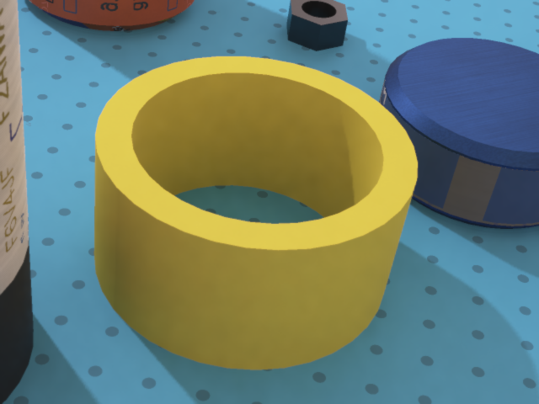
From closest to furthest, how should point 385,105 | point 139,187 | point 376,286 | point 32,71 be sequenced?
point 139,187
point 376,286
point 385,105
point 32,71

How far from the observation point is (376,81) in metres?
0.407

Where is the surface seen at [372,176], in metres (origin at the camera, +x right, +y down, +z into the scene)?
(0.033, -0.008, 0.293)

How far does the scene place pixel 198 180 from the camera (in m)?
0.332

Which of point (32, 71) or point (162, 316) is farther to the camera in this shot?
point (32, 71)

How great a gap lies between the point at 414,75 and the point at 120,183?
138mm

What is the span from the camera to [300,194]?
333 mm

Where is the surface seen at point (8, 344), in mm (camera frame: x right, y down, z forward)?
(-68, 37, 242)

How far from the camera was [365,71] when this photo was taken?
0.412 meters

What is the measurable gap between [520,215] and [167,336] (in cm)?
13.7

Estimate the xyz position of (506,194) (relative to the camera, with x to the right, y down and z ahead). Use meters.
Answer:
(0.082, -0.003, 0.322)

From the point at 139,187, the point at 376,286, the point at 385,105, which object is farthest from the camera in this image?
the point at 385,105

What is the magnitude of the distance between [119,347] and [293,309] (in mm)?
54

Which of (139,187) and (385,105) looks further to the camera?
(385,105)

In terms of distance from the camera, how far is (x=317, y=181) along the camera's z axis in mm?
325

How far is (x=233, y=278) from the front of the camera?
0.815 feet

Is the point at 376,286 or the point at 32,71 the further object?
the point at 32,71

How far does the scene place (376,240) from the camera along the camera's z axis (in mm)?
258

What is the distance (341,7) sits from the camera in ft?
1.400

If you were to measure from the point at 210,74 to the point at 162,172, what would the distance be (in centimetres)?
3.9

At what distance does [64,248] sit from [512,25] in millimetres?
271

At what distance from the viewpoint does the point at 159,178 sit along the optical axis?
0.317 meters

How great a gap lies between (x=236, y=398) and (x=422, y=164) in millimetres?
115
